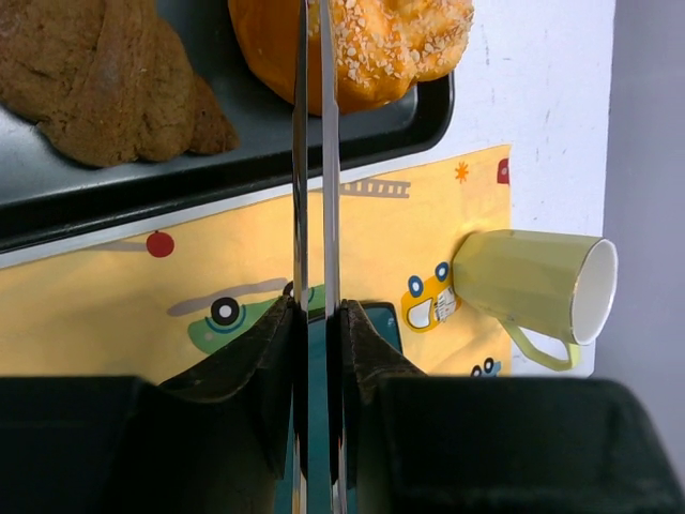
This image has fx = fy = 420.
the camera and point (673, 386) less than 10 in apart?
No.
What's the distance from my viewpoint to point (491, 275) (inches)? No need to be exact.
13 in from the camera.
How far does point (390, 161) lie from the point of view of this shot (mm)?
It's about 310 mm away.
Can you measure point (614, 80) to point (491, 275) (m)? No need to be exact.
Looks like 0.42 m.
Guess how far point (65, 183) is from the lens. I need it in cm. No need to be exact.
Looks like 19 cm.
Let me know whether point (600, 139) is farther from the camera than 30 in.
No.
